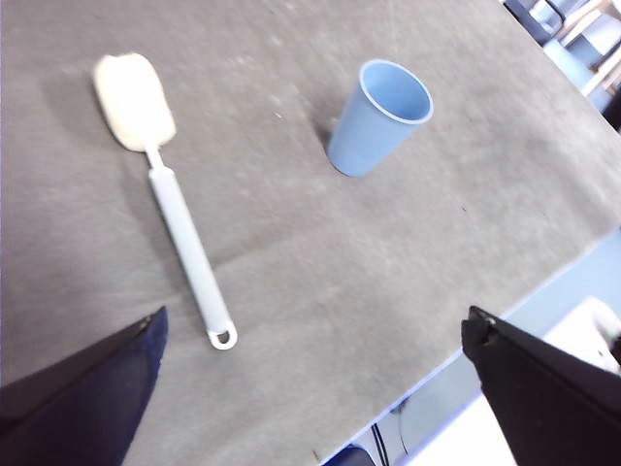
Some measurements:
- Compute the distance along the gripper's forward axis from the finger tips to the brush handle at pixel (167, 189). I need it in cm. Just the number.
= 24.6
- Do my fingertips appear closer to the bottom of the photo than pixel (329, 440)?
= no
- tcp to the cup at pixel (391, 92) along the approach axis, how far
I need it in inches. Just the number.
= 14.4
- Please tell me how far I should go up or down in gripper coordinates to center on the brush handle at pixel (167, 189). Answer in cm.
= 2.4 down
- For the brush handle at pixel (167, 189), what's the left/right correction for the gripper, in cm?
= 12.7 to the left
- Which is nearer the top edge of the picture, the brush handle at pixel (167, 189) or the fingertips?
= the brush handle at pixel (167, 189)
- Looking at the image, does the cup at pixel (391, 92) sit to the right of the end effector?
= yes
